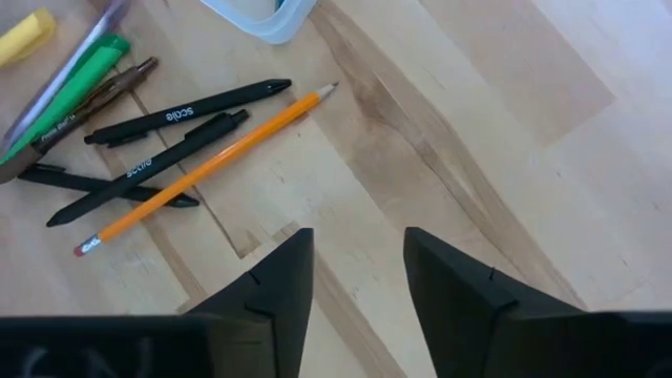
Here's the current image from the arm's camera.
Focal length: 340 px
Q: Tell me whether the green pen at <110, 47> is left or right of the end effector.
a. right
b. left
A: b
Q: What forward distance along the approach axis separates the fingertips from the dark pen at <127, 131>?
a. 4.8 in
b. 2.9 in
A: a
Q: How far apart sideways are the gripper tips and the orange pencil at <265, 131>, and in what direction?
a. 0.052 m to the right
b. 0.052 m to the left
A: b
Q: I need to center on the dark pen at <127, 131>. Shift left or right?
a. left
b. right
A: a
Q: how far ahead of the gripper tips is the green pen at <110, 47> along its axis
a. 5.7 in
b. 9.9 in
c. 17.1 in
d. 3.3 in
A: a
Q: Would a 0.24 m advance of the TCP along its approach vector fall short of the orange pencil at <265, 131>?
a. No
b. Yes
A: a
